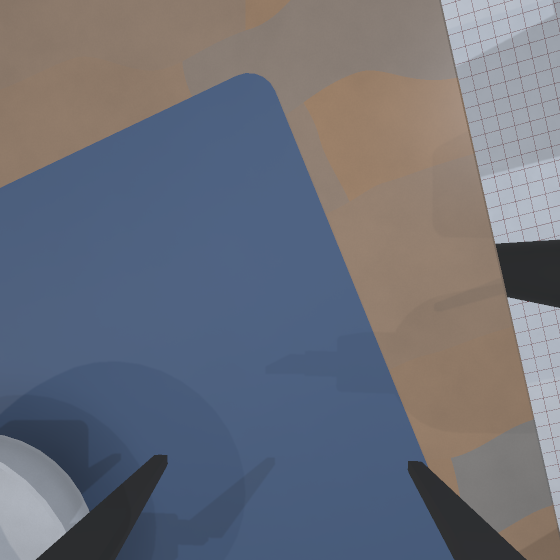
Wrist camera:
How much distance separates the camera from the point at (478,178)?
7.9 in.
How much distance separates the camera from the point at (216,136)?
8.3 in.
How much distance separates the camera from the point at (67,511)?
7.2 in.
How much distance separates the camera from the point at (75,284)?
8.8 in.
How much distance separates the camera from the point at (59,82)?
8.5 in.
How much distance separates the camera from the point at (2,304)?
9.0 in.
